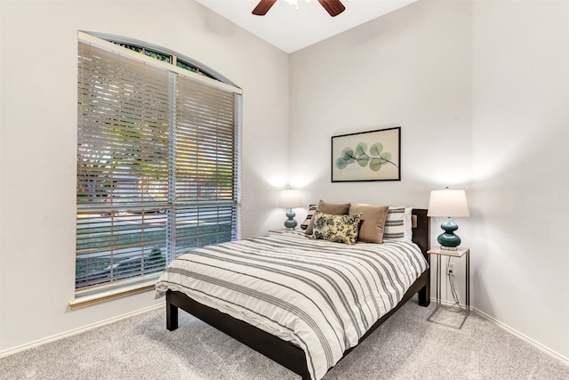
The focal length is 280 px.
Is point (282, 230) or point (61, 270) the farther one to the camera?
point (282, 230)

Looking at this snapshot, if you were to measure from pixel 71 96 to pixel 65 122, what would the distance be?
0.22m

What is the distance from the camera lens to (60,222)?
2234 millimetres

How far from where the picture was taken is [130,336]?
223cm

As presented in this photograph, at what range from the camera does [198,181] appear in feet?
10.6

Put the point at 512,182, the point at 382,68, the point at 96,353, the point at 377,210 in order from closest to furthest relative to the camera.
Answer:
the point at 96,353, the point at 512,182, the point at 377,210, the point at 382,68

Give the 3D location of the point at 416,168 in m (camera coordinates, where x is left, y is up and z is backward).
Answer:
(-1.47, 0.24, -3.14)

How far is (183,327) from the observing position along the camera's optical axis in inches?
92.7

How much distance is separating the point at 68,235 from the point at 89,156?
2.20ft

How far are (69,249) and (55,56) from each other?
4.99 ft

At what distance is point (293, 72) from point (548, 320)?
156 inches

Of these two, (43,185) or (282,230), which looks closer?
(43,185)

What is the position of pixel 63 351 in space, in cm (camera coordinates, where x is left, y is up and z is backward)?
(158, -116, -202)

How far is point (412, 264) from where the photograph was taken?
2.49 meters

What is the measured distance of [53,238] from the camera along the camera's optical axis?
7.23ft

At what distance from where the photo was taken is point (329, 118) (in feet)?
12.8

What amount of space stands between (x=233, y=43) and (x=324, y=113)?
1.48 m

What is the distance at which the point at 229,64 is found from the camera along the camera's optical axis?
3.50 m

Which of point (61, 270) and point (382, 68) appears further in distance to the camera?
point (382, 68)

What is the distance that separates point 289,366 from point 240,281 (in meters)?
0.53

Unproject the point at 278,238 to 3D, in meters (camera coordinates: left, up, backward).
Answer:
(0.06, -0.50, -2.91)

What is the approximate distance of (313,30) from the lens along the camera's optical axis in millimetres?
3701

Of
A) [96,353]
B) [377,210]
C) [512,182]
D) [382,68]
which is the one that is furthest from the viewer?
[382,68]
